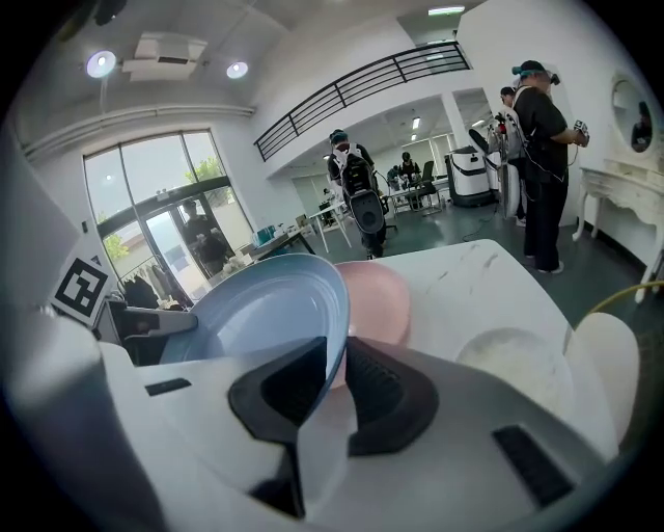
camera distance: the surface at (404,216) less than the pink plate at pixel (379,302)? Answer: No.
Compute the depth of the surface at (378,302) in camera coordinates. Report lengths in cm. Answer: About 23.6 cm.
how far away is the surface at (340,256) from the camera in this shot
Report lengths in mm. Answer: About 2531 mm.
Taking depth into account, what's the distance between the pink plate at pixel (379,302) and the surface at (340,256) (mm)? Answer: About 2303 mm.
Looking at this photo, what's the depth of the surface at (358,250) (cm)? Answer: About 243.8 cm.
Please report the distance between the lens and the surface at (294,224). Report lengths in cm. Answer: About 543.7 cm.
